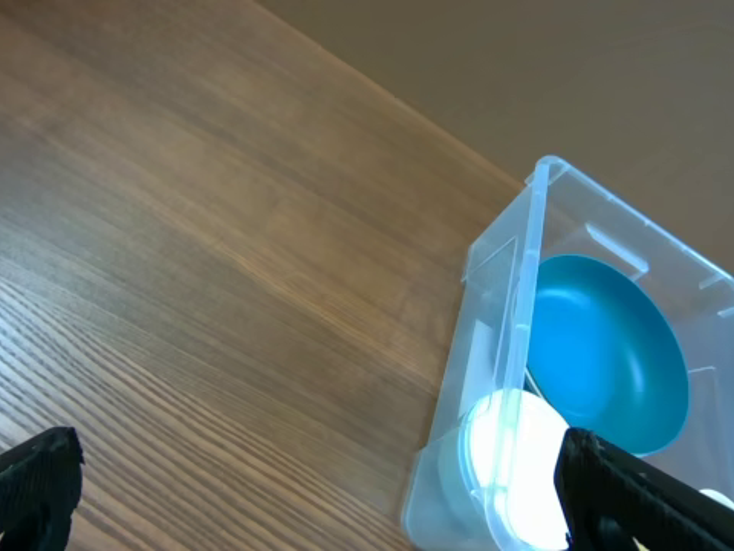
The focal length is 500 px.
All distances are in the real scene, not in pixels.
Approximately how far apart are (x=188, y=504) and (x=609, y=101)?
616mm

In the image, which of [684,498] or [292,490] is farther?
[292,490]

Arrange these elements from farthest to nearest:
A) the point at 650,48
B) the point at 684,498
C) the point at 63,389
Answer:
the point at 650,48 > the point at 63,389 > the point at 684,498

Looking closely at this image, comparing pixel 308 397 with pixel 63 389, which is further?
pixel 308 397

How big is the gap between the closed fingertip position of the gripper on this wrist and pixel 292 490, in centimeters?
30.5

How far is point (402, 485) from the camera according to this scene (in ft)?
1.353

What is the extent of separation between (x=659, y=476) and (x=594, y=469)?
0.012 meters

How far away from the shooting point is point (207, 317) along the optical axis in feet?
1.319

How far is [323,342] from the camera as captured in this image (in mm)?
444

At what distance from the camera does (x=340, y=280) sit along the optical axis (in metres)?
0.487

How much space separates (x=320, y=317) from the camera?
45.4cm

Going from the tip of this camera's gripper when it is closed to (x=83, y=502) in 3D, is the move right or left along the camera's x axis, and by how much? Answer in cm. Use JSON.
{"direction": "left", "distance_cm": 17.2}

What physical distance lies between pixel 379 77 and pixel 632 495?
672 millimetres

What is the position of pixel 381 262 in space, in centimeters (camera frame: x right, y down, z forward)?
(1.4, -1.4, 52.4)

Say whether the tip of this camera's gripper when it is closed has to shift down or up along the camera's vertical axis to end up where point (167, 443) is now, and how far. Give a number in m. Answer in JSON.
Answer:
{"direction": "down", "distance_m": 0.086}

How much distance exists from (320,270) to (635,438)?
34.1cm

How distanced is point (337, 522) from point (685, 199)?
0.597 metres

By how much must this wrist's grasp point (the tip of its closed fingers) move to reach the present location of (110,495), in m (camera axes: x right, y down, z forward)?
(-0.158, 0.110, 0.215)

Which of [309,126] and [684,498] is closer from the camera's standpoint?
[684,498]

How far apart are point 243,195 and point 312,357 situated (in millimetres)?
176

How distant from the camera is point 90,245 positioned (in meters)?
0.384

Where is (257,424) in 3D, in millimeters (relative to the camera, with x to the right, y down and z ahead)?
(-86, 116, 379)

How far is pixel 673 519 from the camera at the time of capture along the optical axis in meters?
0.068

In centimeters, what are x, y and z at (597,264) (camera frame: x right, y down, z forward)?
(24.1, -1.2, 54.5)

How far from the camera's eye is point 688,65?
0.561 metres

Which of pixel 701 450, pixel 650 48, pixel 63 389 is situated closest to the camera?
pixel 63 389

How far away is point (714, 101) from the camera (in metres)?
0.580
